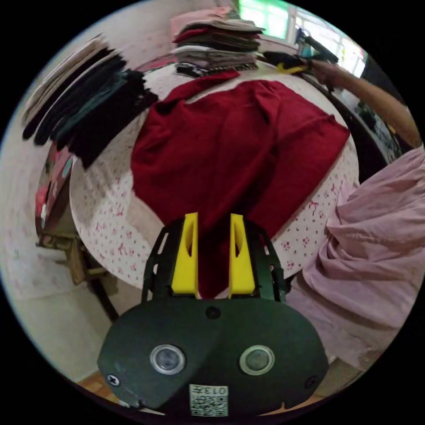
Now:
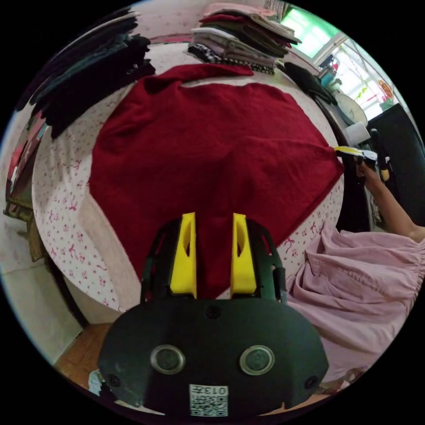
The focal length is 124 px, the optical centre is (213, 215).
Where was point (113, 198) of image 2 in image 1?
[156, 196]
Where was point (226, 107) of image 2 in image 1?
[226, 109]
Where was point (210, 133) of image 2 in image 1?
[219, 132]
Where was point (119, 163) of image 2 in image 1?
[156, 170]
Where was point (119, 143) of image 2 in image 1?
[151, 157]
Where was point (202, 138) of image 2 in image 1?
[215, 138]
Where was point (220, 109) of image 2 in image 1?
[222, 112]
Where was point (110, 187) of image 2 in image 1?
[151, 189]
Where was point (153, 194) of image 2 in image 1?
[188, 186]
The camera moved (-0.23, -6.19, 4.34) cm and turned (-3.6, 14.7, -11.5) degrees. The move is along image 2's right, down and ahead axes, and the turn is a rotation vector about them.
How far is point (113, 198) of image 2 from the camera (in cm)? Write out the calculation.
In image 1: (156, 196)
Lens distortion: too large to triangulate
Depth by eye ≈ 18.2 cm
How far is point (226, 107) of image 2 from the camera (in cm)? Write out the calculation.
In image 1: (226, 109)
Lens distortion: too large to triangulate
Depth by eye ≈ 24.8 cm
